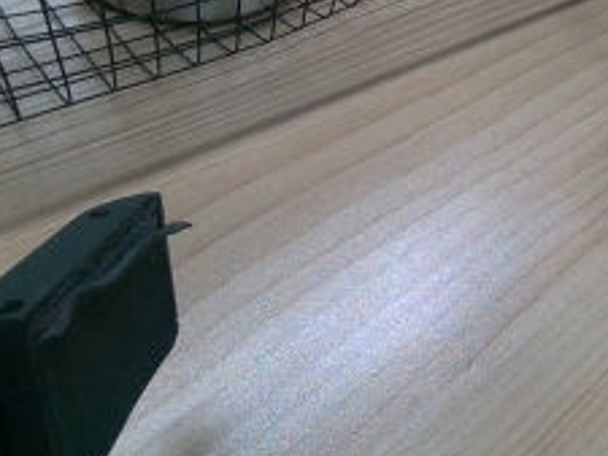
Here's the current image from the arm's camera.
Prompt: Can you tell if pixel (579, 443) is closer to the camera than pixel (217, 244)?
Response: yes

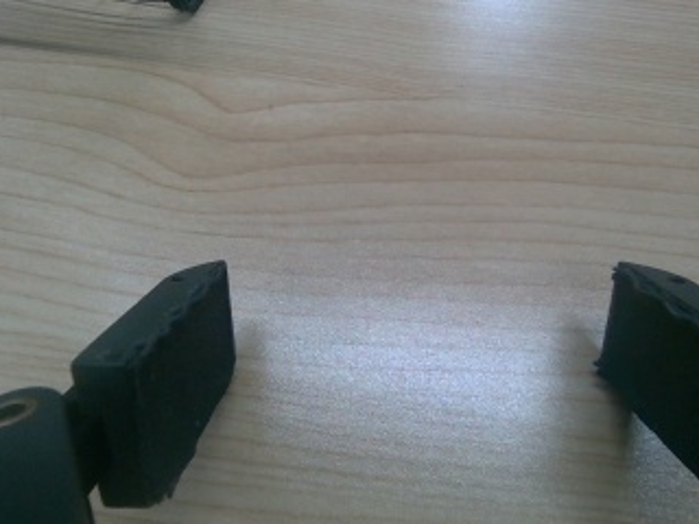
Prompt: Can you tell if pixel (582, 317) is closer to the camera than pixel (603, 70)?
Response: yes

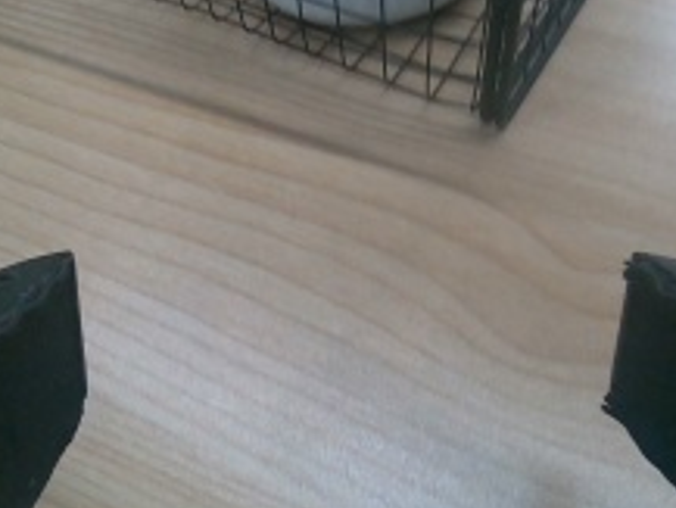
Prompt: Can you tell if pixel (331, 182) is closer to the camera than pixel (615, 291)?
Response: no

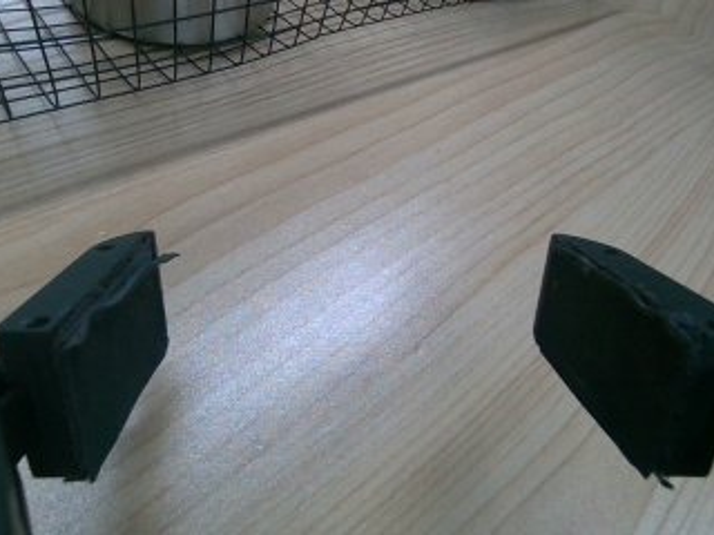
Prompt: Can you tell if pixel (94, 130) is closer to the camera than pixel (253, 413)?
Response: no

